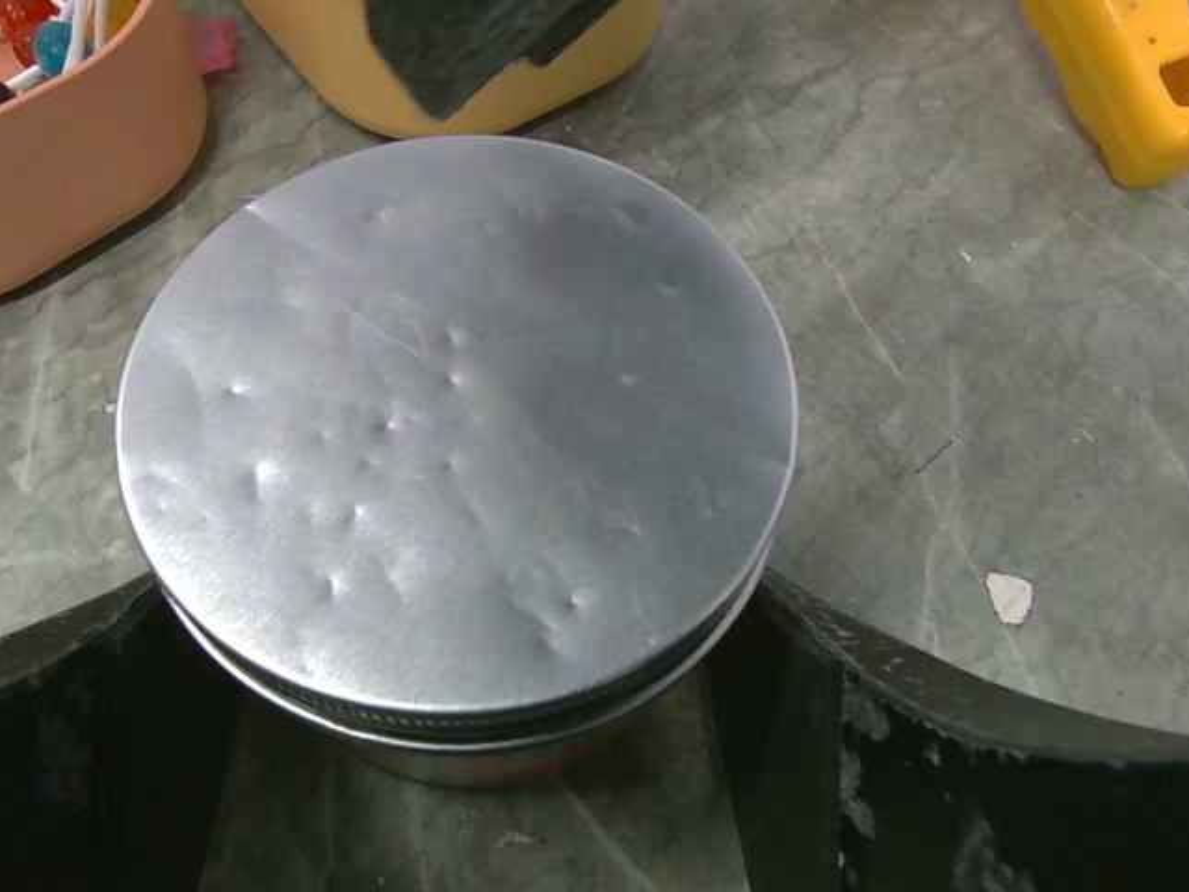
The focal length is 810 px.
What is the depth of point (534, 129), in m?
0.208
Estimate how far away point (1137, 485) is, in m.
0.162
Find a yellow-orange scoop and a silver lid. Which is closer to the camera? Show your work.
Yellow-orange scoop: at (1156, 97), depth ≈ 18.3 cm
Silver lid: at (461, 391), depth ≈ 9.4 cm
Compare the depths: 9.4 < 18.3
Closer to the camera: silver lid
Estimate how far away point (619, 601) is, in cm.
8.2
